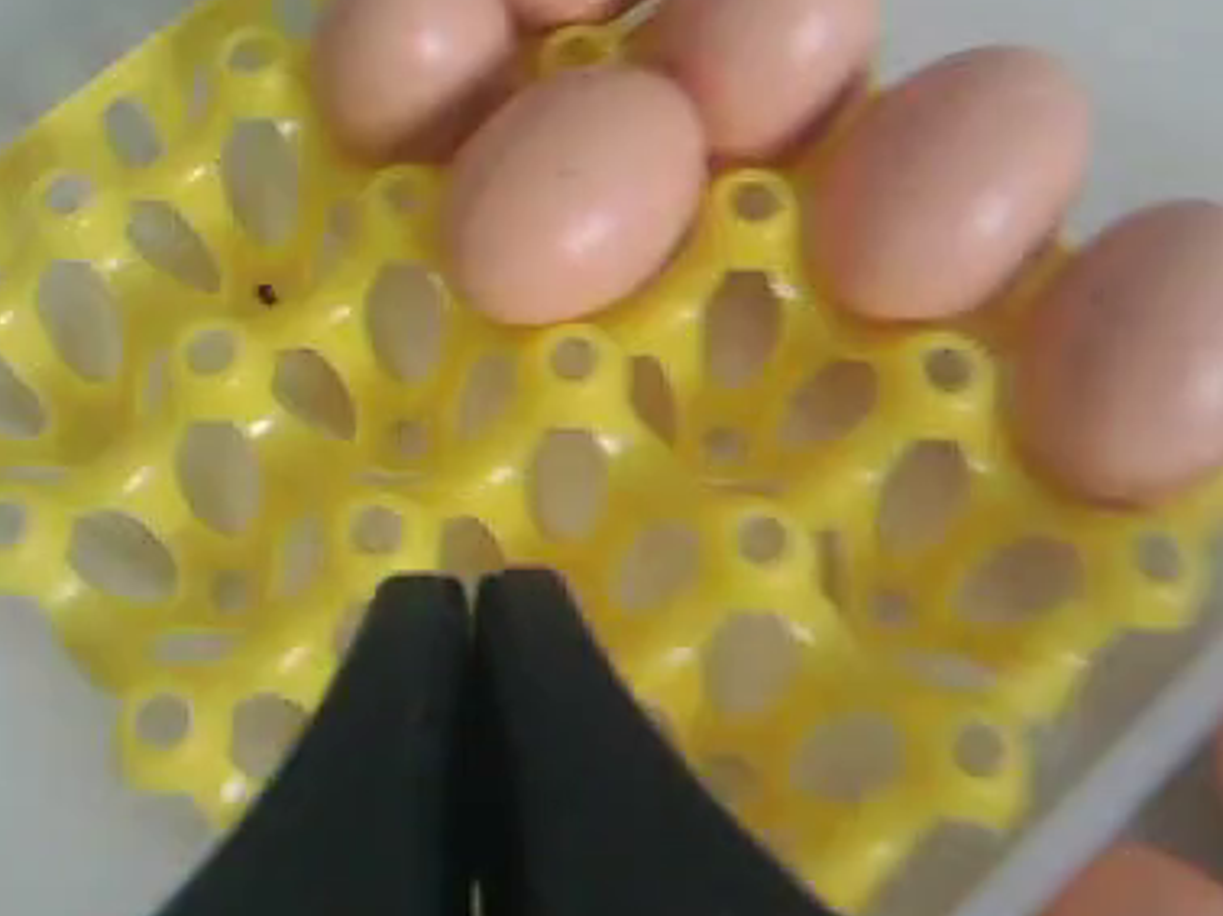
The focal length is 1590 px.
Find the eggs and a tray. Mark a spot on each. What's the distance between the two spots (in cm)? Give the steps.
Eggs: pixel (577, 192), depth ≈ 27.8 cm
Tray: pixel (166, 474), depth ≈ 29.0 cm
Difference in the image plane ≈ 9.0 cm
Depth difference = 29.0 - 27.8 = 1.2 cm
Straight-line distance = sqrt(difference in the image plane^2 + depth difference^2) = sqrt(9.0^2 + 1.2^2) = 9.1 cm
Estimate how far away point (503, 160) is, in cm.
28.3
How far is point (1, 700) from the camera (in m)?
0.319
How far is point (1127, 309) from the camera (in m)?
0.274
